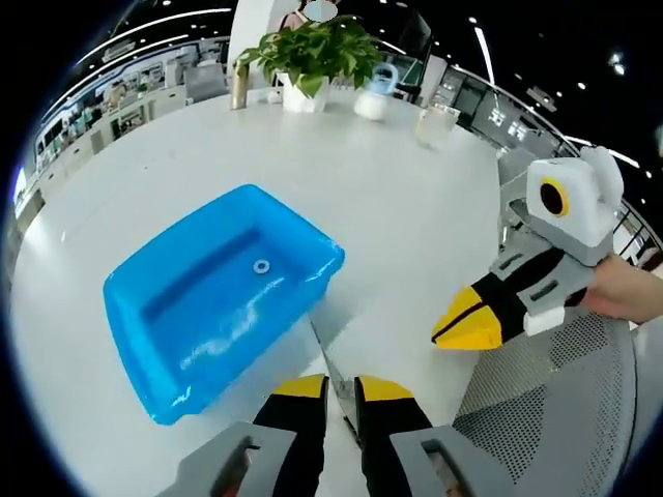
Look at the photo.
1. Quick one: depth of the white table at (414, 198)? A rough figure will do.
32 centimetres
2. Quick one: depth of the spot at (427, 323)? A rough figure will do.
20 centimetres
3. Quick one: depth of the spot at (367, 202)? A rough figure will do.
29 centimetres
4. Quick one: depth of the spot at (225, 249)? A rough figure will do.
19 centimetres
5. Quick one: depth of the spot at (440, 98)? A rough figure will do.
379 centimetres
6. Quick one: depth of the spot at (424, 216)? A rough figure will do.
30 centimetres
7. Does the gap between the lens and the spot at (294, 222) exceed 30 centimetres? True or false?
false
